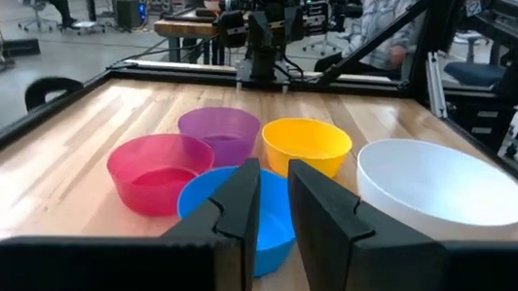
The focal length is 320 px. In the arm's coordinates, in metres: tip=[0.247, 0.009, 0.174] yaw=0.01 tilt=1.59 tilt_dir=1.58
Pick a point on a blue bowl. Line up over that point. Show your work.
Blue bowl: at (272, 222)
Going straight down, the gripper lands: below the picture
Offset right in the picture ≈ 0.028 m
Offset up in the picture ≈ 0.192 m
Picture right, in the arm's axes = (cos(yaw), sin(yaw)) = (cos(0.01), sin(0.01)) = (1.000, 0.010)
Picture up, in the arm's axes = (-sin(yaw), cos(yaw)) = (-0.010, 1.000)
Move = offset right × picture right + offset up × picture up = 0.028 × (1.000, 0.010) + 0.192 × (-0.010, 1.000) = (0.026, 0.192) m
Target = tip + move = (0.247, 0.009) + (0.026, 0.192) = (0.273, 0.201) m
Length of the move = √(0.026² + 0.192²) = 0.194 m
Already lined up (within 0.02 m)? 0.194 ≥ 0.02, so no
